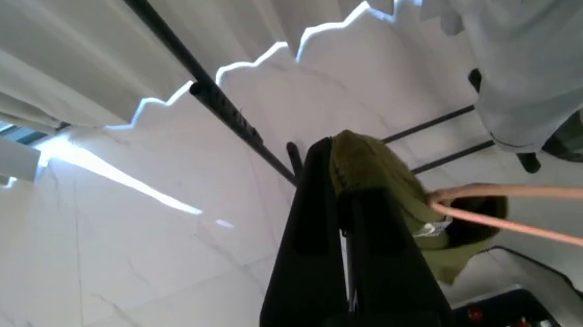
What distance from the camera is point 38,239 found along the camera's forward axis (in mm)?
1443

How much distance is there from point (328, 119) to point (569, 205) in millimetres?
832

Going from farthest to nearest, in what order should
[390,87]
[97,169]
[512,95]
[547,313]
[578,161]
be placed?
[97,169], [390,87], [578,161], [547,313], [512,95]

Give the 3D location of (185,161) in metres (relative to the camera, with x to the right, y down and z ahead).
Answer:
(-0.429, -0.007, 1.390)

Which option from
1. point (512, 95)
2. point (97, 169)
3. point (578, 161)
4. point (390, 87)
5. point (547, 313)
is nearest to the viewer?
point (512, 95)

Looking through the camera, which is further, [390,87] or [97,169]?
[97,169]

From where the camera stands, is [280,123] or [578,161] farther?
[280,123]

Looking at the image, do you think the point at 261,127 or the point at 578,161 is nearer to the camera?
the point at 578,161

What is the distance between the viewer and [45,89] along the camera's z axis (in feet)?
4.14

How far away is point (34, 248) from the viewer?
1431mm

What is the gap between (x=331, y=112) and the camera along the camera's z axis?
1304 millimetres

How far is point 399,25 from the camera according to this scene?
133.7cm

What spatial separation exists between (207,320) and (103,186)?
0.72 m

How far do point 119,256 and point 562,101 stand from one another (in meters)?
1.44

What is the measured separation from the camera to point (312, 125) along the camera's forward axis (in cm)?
130.9

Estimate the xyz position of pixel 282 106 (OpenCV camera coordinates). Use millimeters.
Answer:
(-36, -230, 1366)

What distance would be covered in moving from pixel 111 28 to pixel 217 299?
0.98 m

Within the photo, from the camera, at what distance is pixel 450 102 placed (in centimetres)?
119.6

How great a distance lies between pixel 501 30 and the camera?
565mm

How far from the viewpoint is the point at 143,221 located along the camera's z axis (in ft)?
4.43

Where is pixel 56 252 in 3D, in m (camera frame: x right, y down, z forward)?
(-0.947, 0.361, 1.399)

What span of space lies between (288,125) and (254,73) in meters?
0.30

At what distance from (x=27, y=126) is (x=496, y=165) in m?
1.82
